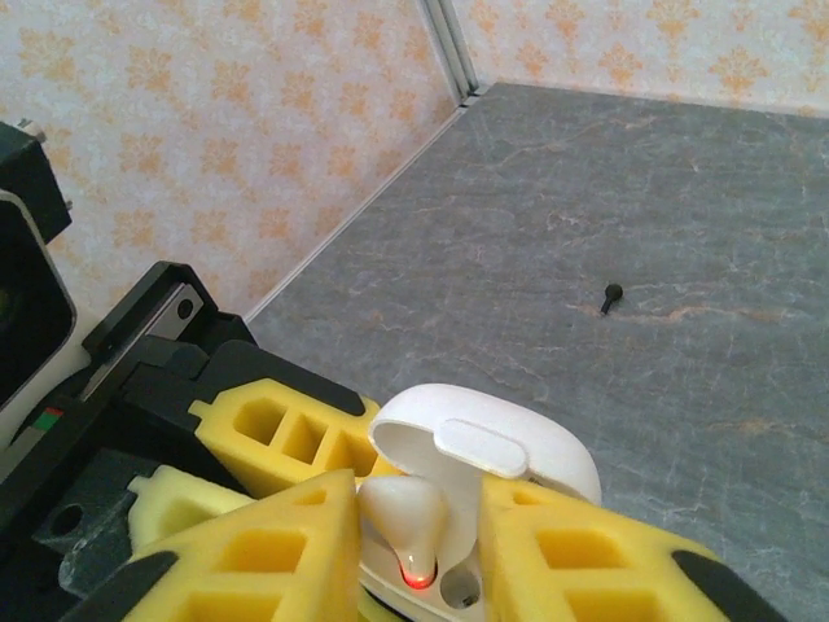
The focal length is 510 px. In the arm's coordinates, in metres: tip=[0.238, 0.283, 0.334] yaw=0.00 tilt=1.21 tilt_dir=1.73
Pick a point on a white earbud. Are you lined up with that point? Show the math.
White earbud: pixel (404, 520)
Going straight down, the gripper lands at: (429, 504)
Gap right in the picture ≈ -0.005 m
Gap up in the picture ≈ -0.002 m
Picture right, in the arm's axes = (cos(yaw), sin(yaw)) = (cos(0.00), sin(0.00)) = (1.000, 0.000)
Picture up, in the arm's axes = (-sin(yaw), cos(yaw)) = (0.000, 1.000)
Move = gap right · picture right + gap up · picture up = -0.005 · (1.000, 0.000) + (-0.002) · (0.000, 1.000) = (-0.005, -0.002) m
Target = tip + move = (0.238, 0.283) + (-0.005, -0.002) = (0.233, 0.281) m
Length of the move = √((-0.005)² + (-0.002)²) = 0.005 m
Lined up (within 0.02 m)? 0.005 < 0.02, so yes
